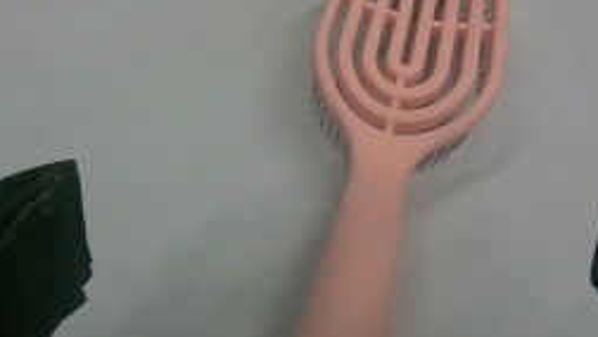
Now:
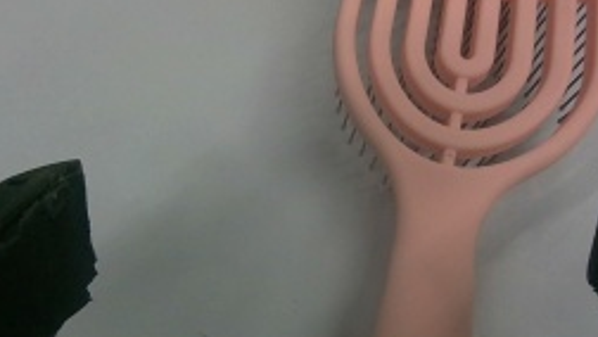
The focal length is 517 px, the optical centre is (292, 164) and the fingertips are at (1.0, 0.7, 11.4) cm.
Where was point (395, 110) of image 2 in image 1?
[353, 94]
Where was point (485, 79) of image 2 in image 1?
[416, 79]
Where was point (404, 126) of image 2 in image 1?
[359, 105]
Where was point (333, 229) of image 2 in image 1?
[304, 189]
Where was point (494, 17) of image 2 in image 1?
[425, 42]
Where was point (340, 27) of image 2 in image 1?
[317, 42]
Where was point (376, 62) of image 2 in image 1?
[341, 64]
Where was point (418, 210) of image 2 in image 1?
[364, 161]
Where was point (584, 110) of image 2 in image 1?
[483, 100]
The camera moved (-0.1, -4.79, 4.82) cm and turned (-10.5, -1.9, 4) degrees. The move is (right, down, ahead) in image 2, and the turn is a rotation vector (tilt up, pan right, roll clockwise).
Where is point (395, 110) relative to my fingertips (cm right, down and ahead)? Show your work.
Match in image 1: (353, 94)
Lens distortion: small
Corrected for the turn = (353, 94) rotated by (10.5, 1.9, -4) degrees = (365, -12)
Disparity in y = -12 − 110 = -122 px
Pixels from centre = -12 − 164 = -176 px
Depth = (focal length × move down − pixels from centre × move ahead) ÷ disparity = (517 × (-4.79) − (-176) × 4.82) ÷ (-122) = (-2476.43 − (-848.32)) ÷ (-122) = -1628.11 ÷ (-122) = 13.3 cm
Right of the camera = (x − centre x) × depth ÷ focal length = (395 − 292) × 13.3 ÷ 517 = 2.6 cm
Down from the camera = (y − centre y) × depth ÷ focal length = (110 − 164) × 13.3 ÷ 517 = -1.4 cm
From the fingertips = (right, down, depth) − fingertips = (2.6, -1.4, 13.3) − (1.0, 0.7, 11.4) = (1.6, -2.1, 1.9) cm
Is that point where the fingertips would close? no
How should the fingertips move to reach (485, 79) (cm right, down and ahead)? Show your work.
Match in image 1: (416, 79)
Lens distortion: small
Corrected for the turn = (416, 79) rotated by (10.5, 1.9, -4) degrees = (431, -33)
Disparity in y = -33 − 79 = -112 px
Pixels from centre = -33 − 164 = -197 px
Depth = (focal length × move down − pixels from centre × move ahead) ÷ disparity = (517 × (-4.79) − (-197) × 4.82) ÷ (-112) = (-2476.43 − (-949.54)) ÷ (-112) = -1526.89 ÷ (-112) = 13.6 cm
Right of the camera = (x − centre x) × depth ÷ focal length = (485 − 292) × 13.6 ÷ 517 = 5.1 cm
Down from the camera = (y − centre y) × depth ÷ focal length = (79 − 164) × 13.6 ÷ 517 = -2.2 cm
From the fingertips = (right, down, depth) − fingertips = (5.1, -2.2, 13.6) − (1.0, 0.7, 11.4) = (4.1, -2.9, 2.2) cm
Is that point where the fingertips would close? no
